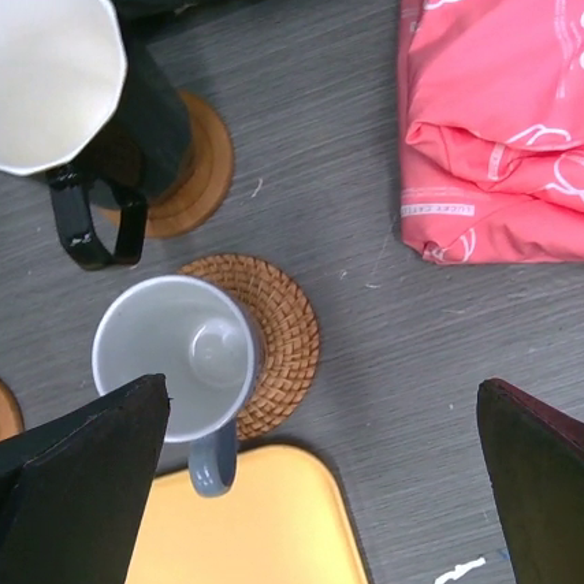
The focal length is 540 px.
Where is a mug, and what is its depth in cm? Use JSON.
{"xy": [38, 85], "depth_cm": 23.6}
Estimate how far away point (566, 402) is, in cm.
29.5
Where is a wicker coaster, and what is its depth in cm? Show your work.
Position in the image: (278, 304)
Edges: (233, 255), (291, 412)
Size in the image = sqrt((291 - 233)^2 + (412 - 255)^2) = 167 px
True size: about 9.6 cm
Distance from the camera = focal length * true size / size in the image = 540 * 9.6 / 167 = 31.0 cm
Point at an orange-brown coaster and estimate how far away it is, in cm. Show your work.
Position in the image: (193, 203)
Edges: (179, 234), (213, 110)
Size in the image = sqrt((213 - 179)^2 + (234 - 110)^2) = 129 px
True size: about 7.6 cm
Distance from the camera = focal length * true size / size in the image = 540 * 7.6 / 129 = 31.8 cm
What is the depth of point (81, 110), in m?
0.235
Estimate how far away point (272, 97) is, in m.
0.318
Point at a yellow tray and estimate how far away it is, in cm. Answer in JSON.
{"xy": [255, 565], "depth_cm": 30.6}
